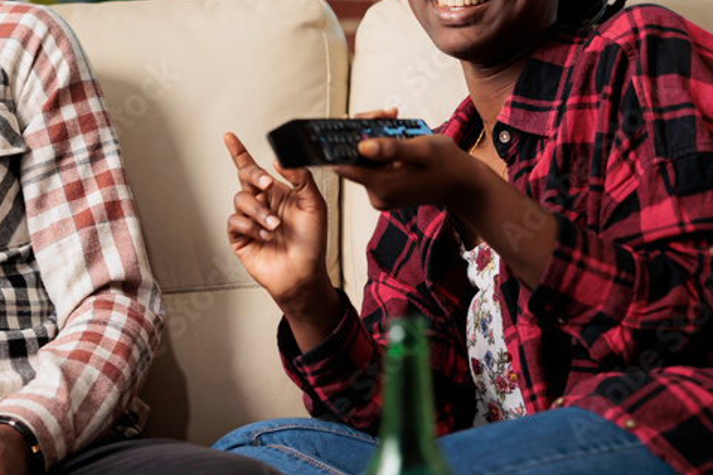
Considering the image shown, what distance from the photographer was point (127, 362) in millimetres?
1485

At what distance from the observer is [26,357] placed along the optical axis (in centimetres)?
151

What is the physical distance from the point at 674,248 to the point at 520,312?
16cm

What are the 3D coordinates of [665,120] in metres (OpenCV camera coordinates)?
(0.26, -0.10, 1.24)

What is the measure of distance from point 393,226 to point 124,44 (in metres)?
0.48

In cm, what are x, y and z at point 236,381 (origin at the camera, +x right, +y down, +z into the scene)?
(-15, 17, 175)

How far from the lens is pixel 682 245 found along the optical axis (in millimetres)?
1210

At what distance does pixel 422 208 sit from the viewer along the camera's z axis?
1466 mm

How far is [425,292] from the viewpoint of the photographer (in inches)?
57.9

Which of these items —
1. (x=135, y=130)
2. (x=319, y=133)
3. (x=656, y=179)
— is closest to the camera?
(x=319, y=133)

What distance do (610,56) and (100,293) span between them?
23.1 inches

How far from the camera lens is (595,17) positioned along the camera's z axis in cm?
145

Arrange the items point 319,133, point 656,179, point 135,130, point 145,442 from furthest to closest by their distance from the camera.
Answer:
point 135,130, point 145,442, point 656,179, point 319,133

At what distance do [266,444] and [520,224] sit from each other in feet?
1.51

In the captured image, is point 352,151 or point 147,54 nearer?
point 352,151

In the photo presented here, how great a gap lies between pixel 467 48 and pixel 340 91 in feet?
1.37

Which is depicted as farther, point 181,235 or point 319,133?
point 181,235

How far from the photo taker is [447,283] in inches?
57.4

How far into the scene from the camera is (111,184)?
60.8 inches

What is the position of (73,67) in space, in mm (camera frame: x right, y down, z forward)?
(-313, -188, 1571)

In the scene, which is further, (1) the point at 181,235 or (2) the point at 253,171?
(1) the point at 181,235

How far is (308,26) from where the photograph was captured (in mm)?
1804

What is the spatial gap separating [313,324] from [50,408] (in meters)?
0.27
